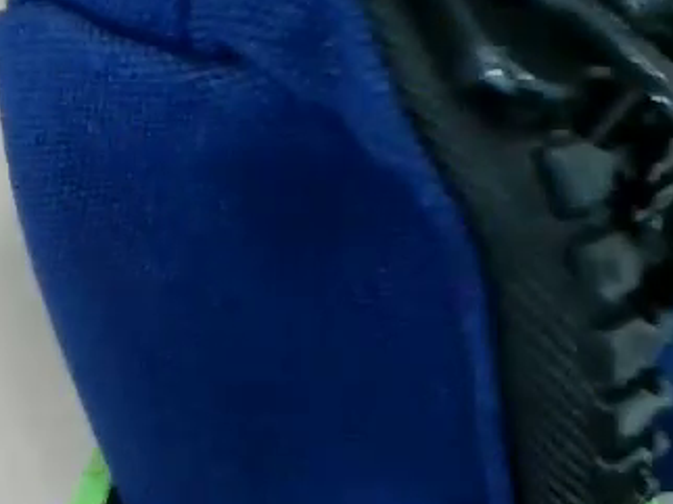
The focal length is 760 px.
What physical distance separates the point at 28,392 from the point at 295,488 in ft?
0.33

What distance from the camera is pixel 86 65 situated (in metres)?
0.07

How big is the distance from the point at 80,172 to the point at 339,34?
3.2 centimetres

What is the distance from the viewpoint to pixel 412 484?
0.264 feet

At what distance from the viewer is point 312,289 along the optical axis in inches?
2.97

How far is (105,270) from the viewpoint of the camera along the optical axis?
8.2 centimetres

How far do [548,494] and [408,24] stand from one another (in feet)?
0.16

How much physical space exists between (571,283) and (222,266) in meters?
0.04

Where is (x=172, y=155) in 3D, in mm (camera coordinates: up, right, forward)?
(9, -16, 74)

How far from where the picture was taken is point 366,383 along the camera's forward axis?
0.08 m

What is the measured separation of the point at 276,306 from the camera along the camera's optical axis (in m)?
0.08

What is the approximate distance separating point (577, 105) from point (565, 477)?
0.123ft

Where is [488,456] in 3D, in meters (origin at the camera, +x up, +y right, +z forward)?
(-0.021, 0.015, 0.074)

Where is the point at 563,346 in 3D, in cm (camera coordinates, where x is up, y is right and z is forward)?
(-0.9, 2.1, 6.8)

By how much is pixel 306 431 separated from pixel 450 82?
4.1 centimetres

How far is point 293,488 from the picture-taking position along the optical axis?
87 millimetres

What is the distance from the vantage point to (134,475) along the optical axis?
0.312 ft

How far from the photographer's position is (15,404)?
0.16 metres
